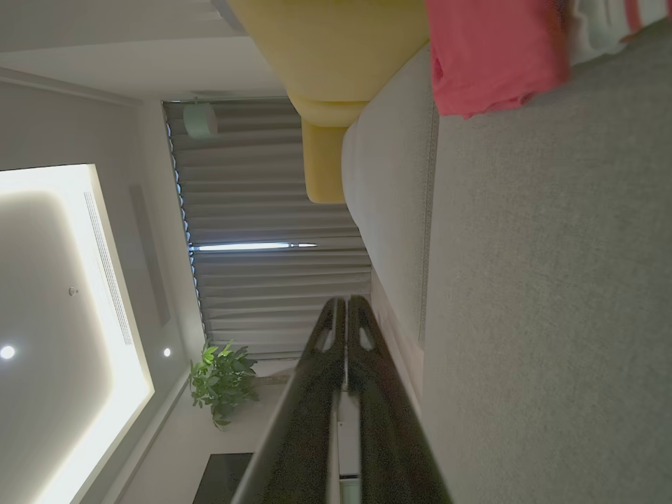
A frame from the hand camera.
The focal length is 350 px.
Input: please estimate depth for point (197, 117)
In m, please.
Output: 3.012 m
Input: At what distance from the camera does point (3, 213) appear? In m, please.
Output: 2.154 m
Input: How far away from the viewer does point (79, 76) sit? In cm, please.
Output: 222.5 cm
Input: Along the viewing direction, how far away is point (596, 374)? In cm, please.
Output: 14.0 cm
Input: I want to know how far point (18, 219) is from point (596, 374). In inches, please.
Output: 121.4 in
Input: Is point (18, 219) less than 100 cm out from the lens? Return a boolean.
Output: false
